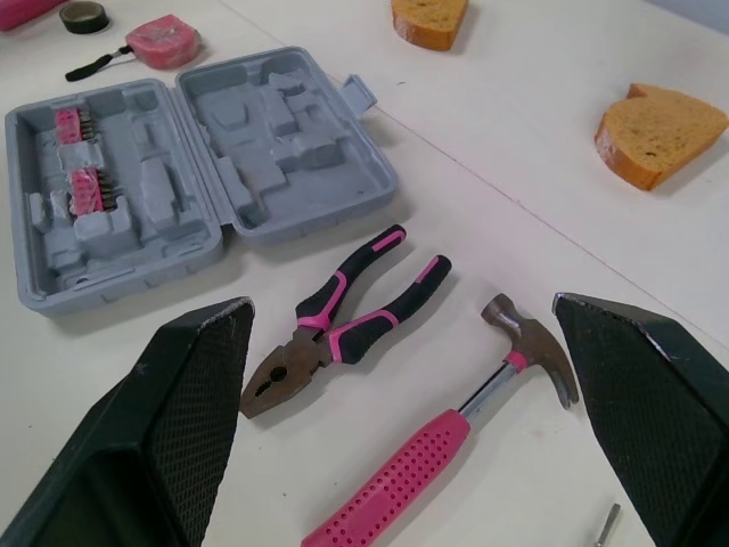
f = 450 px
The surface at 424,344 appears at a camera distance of 10.3 in.
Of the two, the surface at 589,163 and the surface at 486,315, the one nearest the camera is the surface at 486,315.
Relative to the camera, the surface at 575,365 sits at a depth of 3.7 in.
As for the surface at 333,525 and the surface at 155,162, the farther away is the surface at 155,162.
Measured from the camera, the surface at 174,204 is 11.8 in away.
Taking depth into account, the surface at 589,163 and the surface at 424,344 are 8.5 in apart.
